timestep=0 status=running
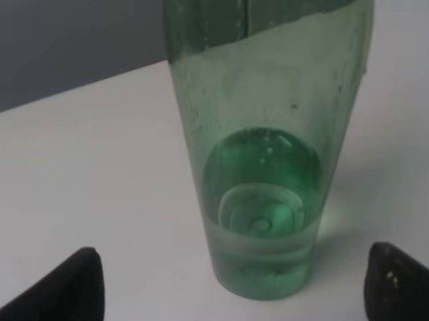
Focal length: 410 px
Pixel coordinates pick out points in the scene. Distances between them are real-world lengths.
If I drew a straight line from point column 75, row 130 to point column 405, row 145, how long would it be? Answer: 25.0 cm
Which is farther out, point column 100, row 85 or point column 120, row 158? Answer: point column 100, row 85
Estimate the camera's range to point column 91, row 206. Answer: 27.1 cm
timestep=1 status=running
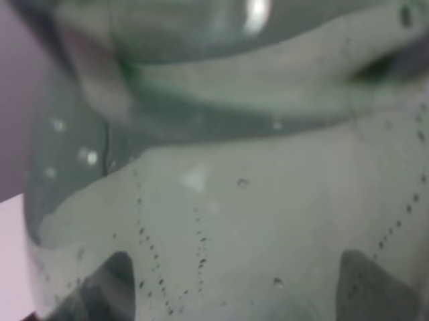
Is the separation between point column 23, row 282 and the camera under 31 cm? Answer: yes
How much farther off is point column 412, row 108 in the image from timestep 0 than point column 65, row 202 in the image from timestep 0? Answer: 4.5 cm
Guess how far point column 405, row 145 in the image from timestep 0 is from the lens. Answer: 29.5 cm
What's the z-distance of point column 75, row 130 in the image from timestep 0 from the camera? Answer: 32.4 cm
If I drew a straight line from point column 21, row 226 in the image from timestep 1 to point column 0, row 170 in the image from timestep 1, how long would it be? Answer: 5.1 cm
